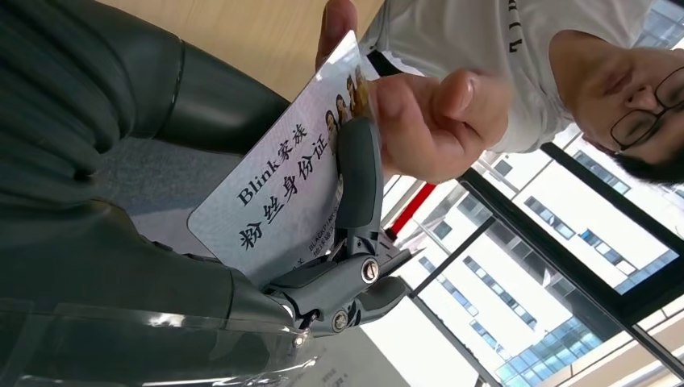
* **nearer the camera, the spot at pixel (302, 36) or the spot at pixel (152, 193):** The spot at pixel (302, 36).
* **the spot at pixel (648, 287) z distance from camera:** 2.8 m.
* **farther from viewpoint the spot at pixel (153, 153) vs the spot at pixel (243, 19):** The spot at pixel (153, 153).
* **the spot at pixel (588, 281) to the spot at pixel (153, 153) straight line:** 3.4 m.
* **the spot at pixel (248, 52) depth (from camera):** 0.5 m.
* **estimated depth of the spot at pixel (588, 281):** 3.0 m.
